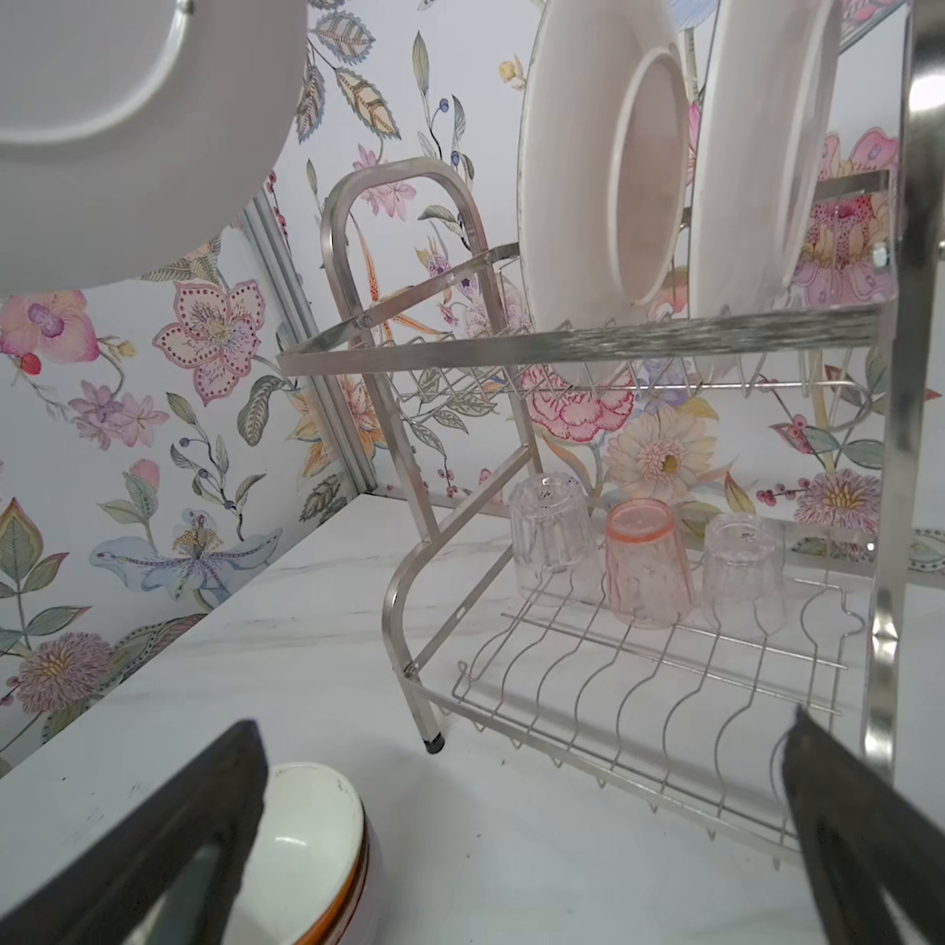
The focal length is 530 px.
> Shift the hand to face the white plate seen at column 21, row 146: how much over and up or down?
Needs 5.6 inches to the left and 3.6 inches up to point at the white plate seen at column 21, row 146.
> How much further along its pointing direction must the tool tip go to reach the level of the dish rack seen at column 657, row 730?
8.4 inches.
> Sideways adjustment for the dish rack?
About 4.4 inches to the right.
> Forward distance along the gripper's axis, fingertips to the white plate seen at column 21, row 146?
4.5 inches more.
